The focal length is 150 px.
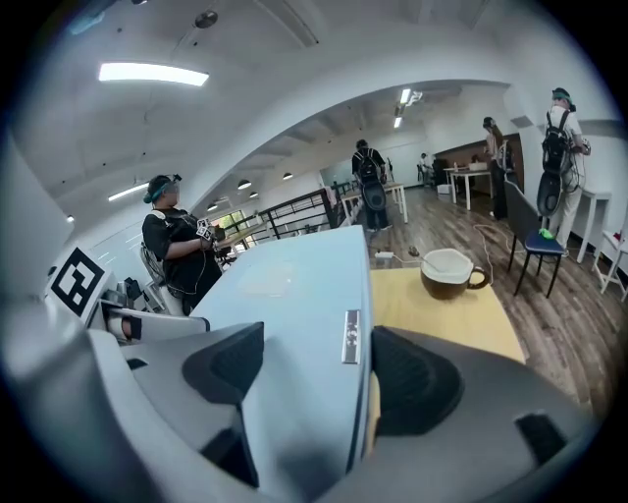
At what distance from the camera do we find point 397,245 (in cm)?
205.8

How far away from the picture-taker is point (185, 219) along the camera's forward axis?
901 millimetres

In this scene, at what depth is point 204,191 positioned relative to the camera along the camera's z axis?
344.8cm

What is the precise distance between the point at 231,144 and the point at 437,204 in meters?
5.298

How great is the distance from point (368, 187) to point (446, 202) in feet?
9.695

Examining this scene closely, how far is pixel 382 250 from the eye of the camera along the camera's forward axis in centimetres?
207.4

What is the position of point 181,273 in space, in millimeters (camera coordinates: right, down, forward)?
(-1006, 163, 877)

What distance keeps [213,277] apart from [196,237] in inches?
13.75

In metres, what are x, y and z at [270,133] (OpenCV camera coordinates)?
(-0.827, -2.171, 2.222)

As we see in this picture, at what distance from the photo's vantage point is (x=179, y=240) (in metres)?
0.867

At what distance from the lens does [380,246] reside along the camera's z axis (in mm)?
2191

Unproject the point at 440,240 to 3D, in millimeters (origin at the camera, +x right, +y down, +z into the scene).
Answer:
(1829, -171, 1800)

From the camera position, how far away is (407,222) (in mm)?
2734

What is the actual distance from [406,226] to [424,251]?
3.495 feet

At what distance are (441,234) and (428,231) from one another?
0.242 metres

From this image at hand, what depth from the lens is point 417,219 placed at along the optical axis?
107.89 inches

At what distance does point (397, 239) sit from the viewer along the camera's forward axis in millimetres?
2222
